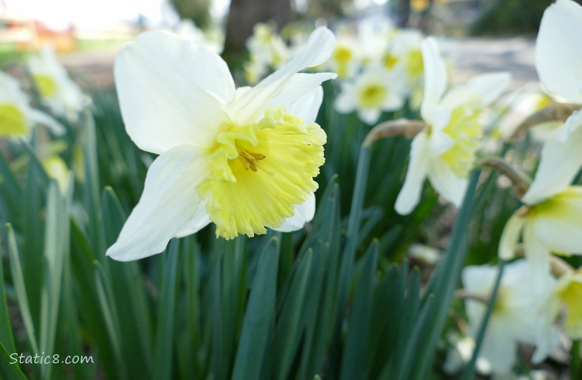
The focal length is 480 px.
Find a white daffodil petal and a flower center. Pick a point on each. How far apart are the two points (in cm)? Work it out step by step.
White daffodil petal: pixel (171, 91), depth ~ 13.6 cm
Flower center: pixel (261, 173), depth ~ 16.1 cm
Gap across the image ~ 3.3 cm
Depth gap = 16.1 - 13.6 = 2.5 cm
Straight-line distance = sqrt(gap across the image**2 + depth gap**2) = sqrt(3.3**2 + 2.5**2) = 4.1 cm
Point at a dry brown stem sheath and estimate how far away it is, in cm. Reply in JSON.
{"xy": [395, 130], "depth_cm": 21.8}
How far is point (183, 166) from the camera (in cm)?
13.8
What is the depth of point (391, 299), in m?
0.21
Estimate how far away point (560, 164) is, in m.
0.18
